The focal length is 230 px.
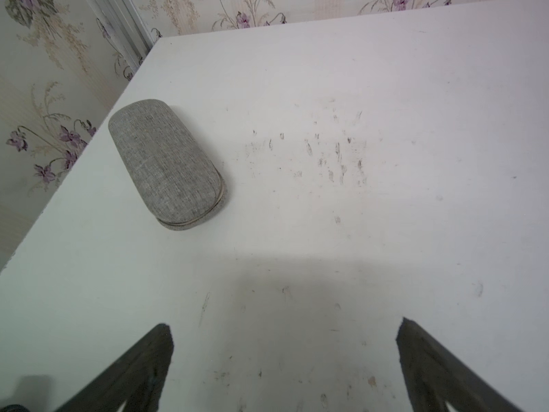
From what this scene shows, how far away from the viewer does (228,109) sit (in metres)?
0.272

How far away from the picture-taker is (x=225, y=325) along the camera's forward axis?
0.160 m

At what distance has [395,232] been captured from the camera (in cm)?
16.0

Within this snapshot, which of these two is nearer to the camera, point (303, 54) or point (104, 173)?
point (104, 173)

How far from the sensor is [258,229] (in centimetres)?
18.6

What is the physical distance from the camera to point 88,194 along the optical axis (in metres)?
0.248

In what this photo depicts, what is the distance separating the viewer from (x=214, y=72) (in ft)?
1.057

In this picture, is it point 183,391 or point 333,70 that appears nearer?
point 183,391

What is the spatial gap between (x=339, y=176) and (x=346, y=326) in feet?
0.354

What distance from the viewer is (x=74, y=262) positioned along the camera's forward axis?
211 mm

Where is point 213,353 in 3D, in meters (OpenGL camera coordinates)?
(-0.039, -0.091, -0.155)

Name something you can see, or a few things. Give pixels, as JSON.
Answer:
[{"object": "grey fabric glasses case", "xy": [166, 164]}]

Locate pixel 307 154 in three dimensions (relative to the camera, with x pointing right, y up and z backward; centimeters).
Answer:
(3.2, 4.5, -21.3)

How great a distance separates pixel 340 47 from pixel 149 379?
353 mm

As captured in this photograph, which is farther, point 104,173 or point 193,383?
point 104,173

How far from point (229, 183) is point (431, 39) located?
29.4cm

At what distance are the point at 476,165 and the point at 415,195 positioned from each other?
0.188 ft

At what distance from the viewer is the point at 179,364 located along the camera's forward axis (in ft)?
0.514
